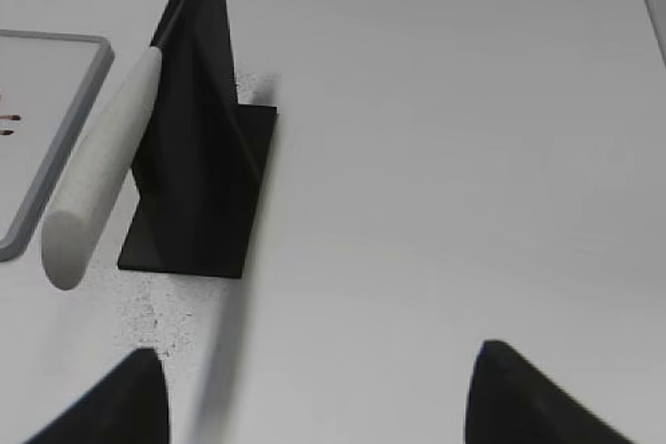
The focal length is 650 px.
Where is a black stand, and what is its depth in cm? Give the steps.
Location: (201, 155)
Edges: (182, 273), (226, 12)
Apparent span = √((226 − 182)² + (273 − 12)²) = 265 px
Physical span ≈ 17.0 cm
Depth = focal length × physical span ÷ apparent span = 650 × 17.0 ÷ 265 = 41.7 cm
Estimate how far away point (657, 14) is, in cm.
55.4
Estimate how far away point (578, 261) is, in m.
0.41
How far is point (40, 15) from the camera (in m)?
0.56
